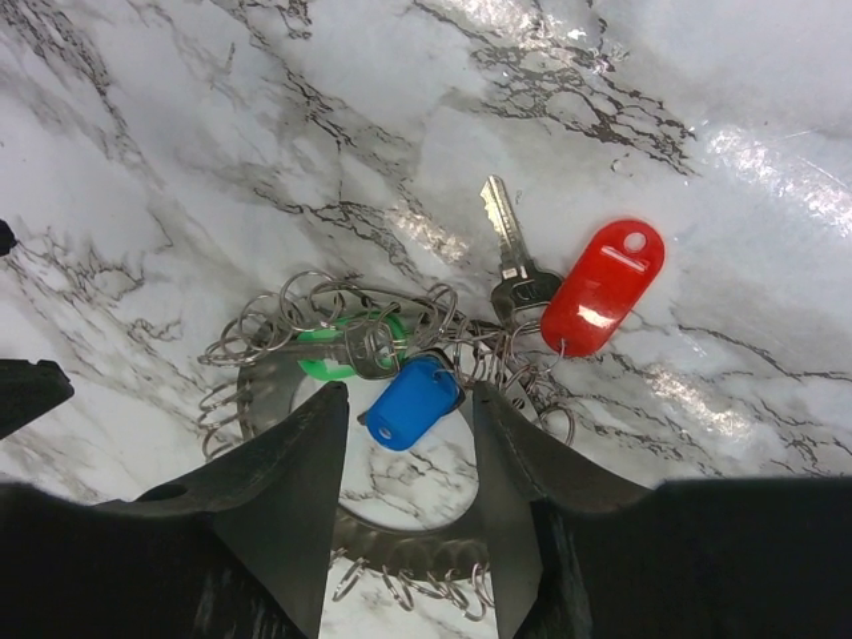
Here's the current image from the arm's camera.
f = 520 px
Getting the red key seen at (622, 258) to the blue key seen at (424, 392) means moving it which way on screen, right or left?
Left

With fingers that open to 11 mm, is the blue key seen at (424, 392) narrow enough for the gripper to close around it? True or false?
False

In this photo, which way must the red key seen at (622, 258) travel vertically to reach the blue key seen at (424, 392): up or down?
Down

